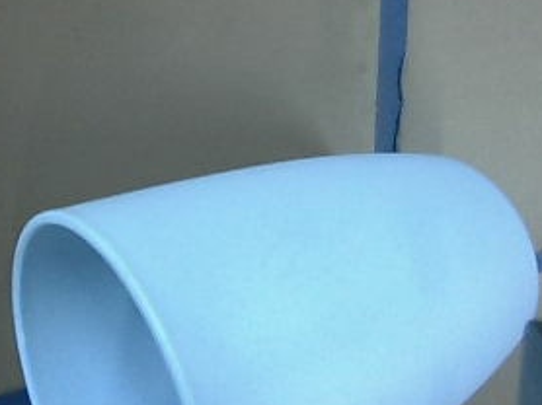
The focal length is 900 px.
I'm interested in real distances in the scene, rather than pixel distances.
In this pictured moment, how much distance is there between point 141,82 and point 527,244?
0.097 m

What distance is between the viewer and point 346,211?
18.3 centimetres

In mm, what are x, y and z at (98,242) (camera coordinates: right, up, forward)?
(-30, -7, 154)

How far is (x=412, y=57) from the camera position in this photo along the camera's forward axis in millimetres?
260

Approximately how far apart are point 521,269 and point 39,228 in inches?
4.23

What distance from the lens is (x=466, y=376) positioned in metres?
0.196

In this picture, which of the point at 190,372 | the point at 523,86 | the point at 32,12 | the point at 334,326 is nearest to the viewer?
the point at 190,372

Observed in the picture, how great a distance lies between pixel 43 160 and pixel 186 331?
0.073m

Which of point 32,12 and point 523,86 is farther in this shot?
point 523,86

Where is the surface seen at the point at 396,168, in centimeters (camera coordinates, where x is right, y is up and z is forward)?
(2.8, 0.8, 20.5)

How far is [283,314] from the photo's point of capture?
0.162 meters

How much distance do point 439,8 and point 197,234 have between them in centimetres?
13.1

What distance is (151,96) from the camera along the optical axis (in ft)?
0.708

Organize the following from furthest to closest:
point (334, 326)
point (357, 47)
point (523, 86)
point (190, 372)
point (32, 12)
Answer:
point (523, 86) > point (357, 47) > point (32, 12) > point (334, 326) > point (190, 372)

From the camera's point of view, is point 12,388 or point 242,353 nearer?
point 242,353

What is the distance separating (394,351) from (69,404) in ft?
0.245

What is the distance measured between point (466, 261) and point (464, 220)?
0.011 m

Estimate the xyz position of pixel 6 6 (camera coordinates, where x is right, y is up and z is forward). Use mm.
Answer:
(-57, 43, 190)

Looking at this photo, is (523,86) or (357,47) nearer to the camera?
(357,47)

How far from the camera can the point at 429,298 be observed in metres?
0.184

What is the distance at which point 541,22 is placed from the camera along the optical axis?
0.939 ft

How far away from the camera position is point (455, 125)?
27.6 cm

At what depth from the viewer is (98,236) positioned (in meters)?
0.155
